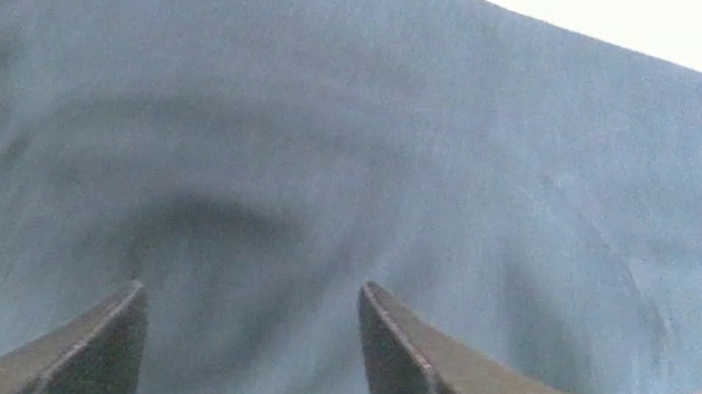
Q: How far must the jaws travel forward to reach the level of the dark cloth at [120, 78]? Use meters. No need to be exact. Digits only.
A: 0.06
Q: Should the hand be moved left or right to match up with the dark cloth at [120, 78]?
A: left
